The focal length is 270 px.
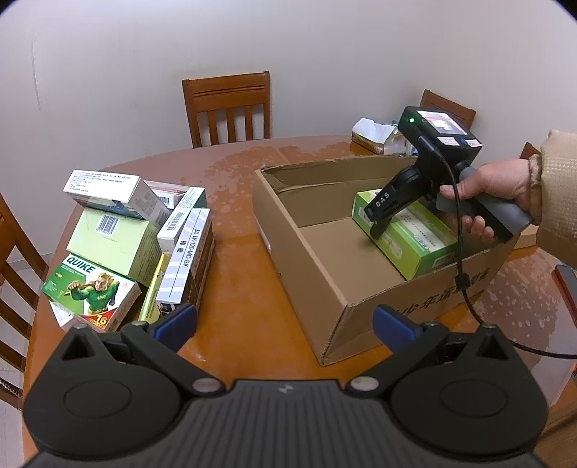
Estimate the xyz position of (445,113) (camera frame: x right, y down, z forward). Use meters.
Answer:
(0.201, -0.162, 0.268)

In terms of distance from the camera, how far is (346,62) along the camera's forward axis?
1.108m

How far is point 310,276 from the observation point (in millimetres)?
223

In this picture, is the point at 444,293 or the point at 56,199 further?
the point at 56,199

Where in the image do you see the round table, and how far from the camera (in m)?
[234, 270], 0.343 m

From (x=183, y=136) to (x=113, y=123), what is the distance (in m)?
0.354

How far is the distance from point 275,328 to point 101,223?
0.260 metres

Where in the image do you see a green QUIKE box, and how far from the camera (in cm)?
(90, 292), 24.5 cm

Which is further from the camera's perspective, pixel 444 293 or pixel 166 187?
pixel 166 187

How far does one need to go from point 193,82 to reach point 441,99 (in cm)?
126.0

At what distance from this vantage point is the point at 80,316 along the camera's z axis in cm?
22.0

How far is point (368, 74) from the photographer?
1172 millimetres

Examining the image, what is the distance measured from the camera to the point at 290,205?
38.2cm

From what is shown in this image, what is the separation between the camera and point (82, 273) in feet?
0.853

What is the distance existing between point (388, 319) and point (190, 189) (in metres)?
0.339

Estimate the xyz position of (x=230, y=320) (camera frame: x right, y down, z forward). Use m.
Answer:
(-0.061, 0.087, 0.286)

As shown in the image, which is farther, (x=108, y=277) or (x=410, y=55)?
(x=410, y=55)

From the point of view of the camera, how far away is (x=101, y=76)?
31.15 inches

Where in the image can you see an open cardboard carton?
[317,259]

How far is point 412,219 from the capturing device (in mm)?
339
